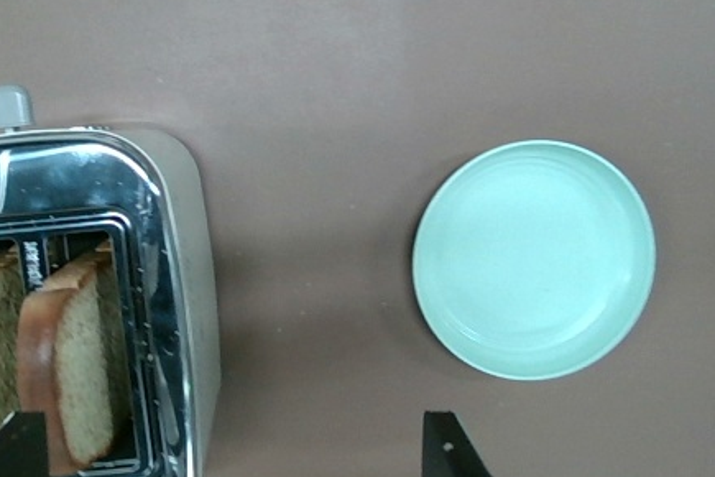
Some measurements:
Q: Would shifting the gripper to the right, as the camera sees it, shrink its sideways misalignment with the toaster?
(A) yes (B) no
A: B
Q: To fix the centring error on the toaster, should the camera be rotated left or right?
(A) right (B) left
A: B
